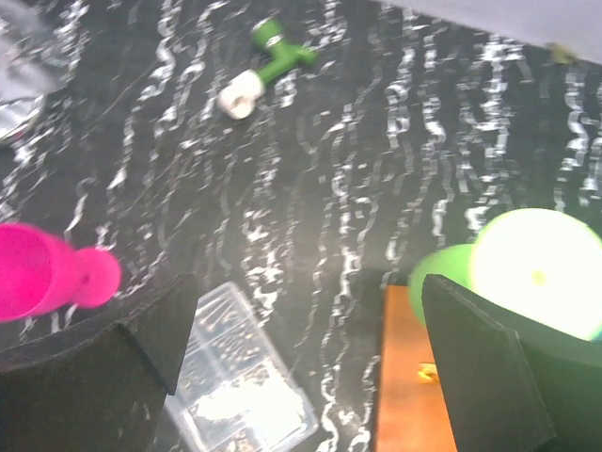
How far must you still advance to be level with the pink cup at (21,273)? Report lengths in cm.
14.8 cm.
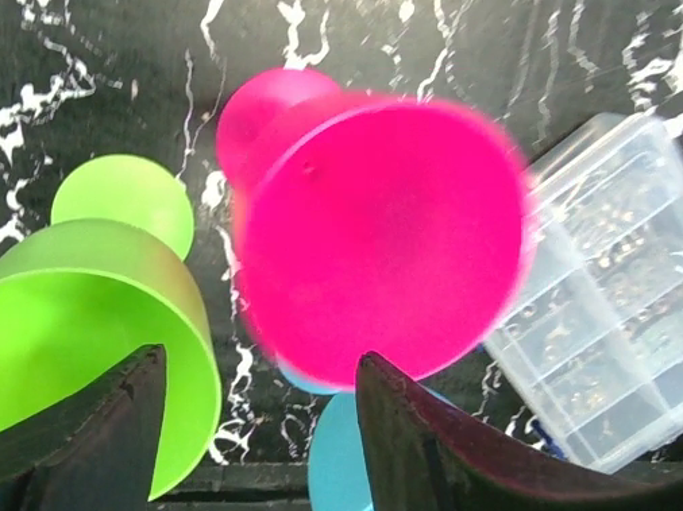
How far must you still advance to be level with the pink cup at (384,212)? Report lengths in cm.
7.4 cm.
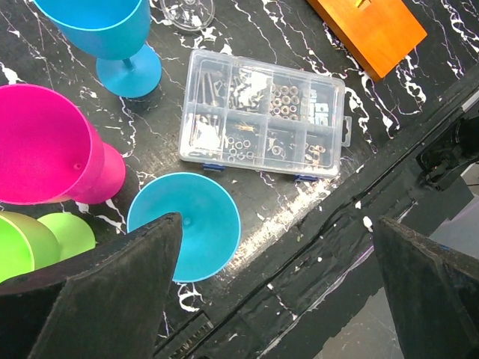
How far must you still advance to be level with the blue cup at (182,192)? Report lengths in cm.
9.0 cm.
